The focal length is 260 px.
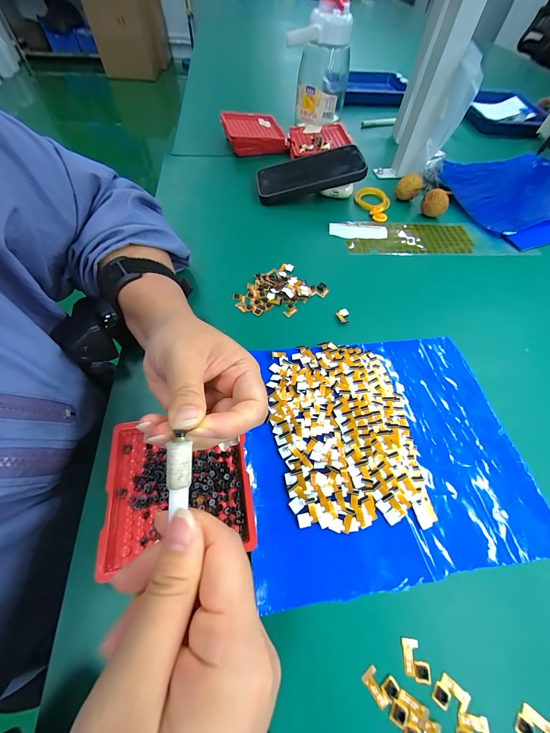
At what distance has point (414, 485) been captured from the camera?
205 mm

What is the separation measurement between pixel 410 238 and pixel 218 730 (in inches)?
18.56

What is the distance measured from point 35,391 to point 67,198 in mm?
160

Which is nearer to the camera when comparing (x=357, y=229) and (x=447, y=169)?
(x=357, y=229)

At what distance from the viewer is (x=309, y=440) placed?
0.723 feet

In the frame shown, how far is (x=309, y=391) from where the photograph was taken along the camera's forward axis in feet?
0.792

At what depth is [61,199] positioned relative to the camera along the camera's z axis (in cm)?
21.5

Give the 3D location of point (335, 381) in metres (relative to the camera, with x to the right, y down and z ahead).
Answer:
(0.057, 0.014, 0.250)

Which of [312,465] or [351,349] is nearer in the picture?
[312,465]

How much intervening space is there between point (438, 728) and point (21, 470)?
0.283 meters

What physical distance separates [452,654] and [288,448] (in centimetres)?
15.4

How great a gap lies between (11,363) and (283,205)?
372mm

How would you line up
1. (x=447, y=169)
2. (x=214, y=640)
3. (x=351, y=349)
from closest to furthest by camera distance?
(x=214, y=640) → (x=351, y=349) → (x=447, y=169)

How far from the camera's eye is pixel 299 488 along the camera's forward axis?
0.657 ft

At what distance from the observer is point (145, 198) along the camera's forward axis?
25.9 cm

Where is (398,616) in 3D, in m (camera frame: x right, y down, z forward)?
(0.078, 0.158, 0.167)

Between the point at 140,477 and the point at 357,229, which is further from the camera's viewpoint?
the point at 357,229

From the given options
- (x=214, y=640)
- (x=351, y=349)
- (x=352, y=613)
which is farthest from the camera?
(x=351, y=349)

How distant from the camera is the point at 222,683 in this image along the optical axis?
0.262 feet

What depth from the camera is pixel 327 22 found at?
0.440 metres

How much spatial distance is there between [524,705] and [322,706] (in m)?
0.116

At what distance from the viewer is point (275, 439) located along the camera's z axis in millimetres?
220

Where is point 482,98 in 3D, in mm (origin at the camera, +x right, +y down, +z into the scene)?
(573, -738, 728)
